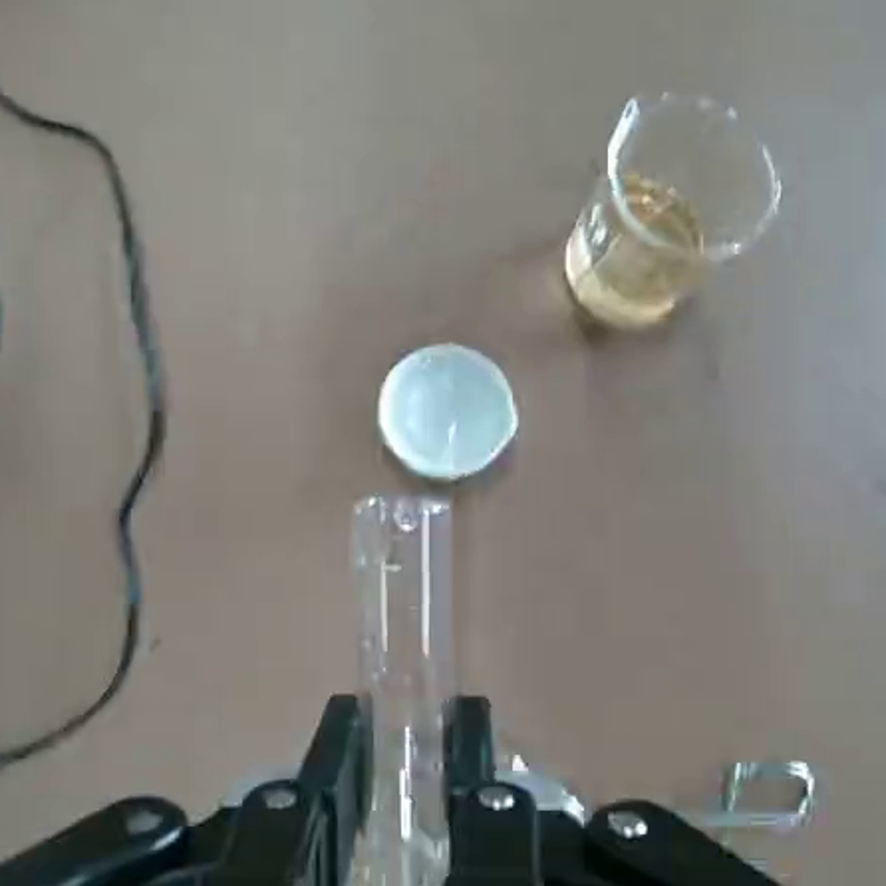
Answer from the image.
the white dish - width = 6.9 centimeters
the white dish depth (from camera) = 38.7 centimeters
